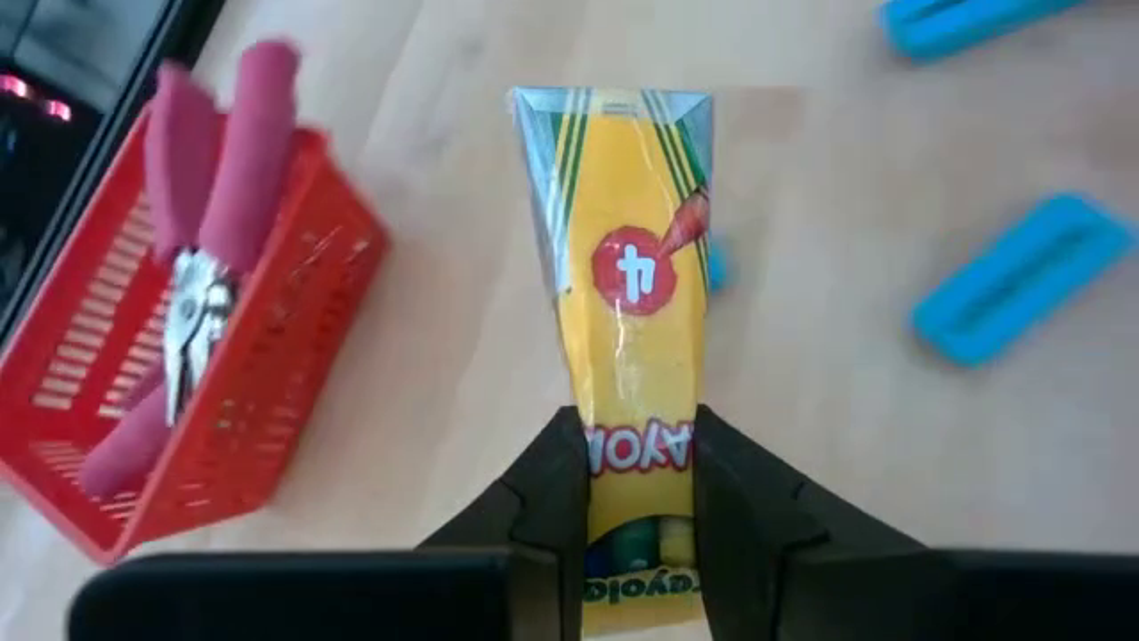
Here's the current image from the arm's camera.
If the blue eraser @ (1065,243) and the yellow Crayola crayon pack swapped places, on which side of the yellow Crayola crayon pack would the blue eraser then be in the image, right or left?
left
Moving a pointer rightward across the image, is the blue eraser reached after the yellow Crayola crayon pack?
yes
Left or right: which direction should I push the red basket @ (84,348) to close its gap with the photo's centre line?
right
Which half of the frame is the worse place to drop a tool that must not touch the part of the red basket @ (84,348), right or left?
left
